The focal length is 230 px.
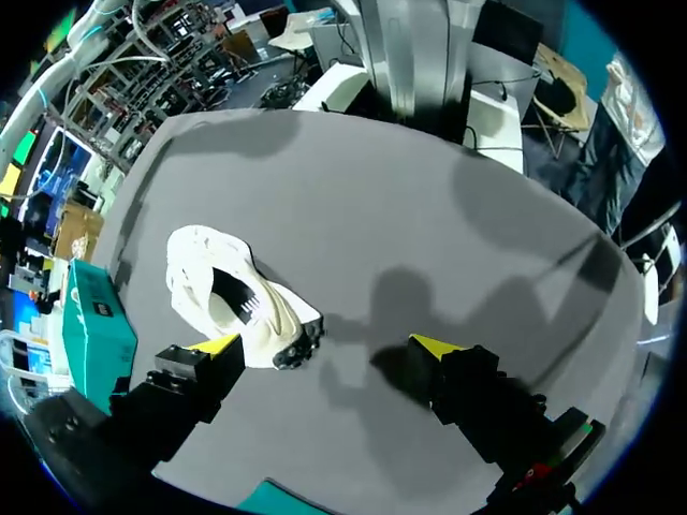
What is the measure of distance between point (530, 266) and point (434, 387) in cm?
27.9

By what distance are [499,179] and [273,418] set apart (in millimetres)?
483

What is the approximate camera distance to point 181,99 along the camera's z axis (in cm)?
151.0

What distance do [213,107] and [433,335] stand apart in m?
2.763

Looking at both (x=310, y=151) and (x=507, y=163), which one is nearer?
(x=310, y=151)

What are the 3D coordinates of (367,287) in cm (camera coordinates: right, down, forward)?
(3.8, 3.7, 27.4)

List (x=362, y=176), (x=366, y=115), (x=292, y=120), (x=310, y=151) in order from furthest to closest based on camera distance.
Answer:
(x=366, y=115)
(x=292, y=120)
(x=310, y=151)
(x=362, y=176)

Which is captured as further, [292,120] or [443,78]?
[443,78]

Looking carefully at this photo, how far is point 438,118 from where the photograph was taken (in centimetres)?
59.6

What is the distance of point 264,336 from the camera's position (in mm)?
174

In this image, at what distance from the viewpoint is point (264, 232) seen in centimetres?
32.8

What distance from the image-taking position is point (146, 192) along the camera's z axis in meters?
0.473

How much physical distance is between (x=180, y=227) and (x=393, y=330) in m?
0.430

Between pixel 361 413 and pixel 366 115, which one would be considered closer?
pixel 361 413

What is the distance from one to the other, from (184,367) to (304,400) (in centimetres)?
24.0

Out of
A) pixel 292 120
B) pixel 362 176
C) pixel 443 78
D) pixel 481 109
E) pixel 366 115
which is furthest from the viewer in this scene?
pixel 366 115

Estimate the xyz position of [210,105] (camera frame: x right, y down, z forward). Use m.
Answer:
(-1.414, -1.706, 1.851)

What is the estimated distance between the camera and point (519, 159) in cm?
48.5

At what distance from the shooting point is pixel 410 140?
0.319m

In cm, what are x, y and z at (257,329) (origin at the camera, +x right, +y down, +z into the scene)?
(-6.5, 6.0, 17.1)

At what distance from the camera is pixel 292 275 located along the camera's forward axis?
0.982 feet

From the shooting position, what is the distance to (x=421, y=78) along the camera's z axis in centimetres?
45.3

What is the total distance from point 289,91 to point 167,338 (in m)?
1.689
